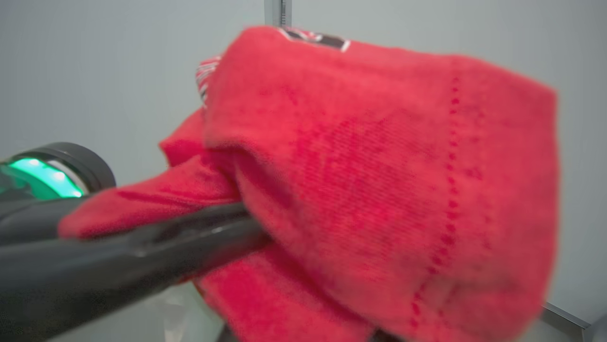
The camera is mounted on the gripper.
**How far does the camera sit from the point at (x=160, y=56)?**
17.9 in.

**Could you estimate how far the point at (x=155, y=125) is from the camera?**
19.6 in.

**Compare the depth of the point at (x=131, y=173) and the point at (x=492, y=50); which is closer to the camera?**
The point at (x=492, y=50).

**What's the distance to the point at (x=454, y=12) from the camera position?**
16.9 in.

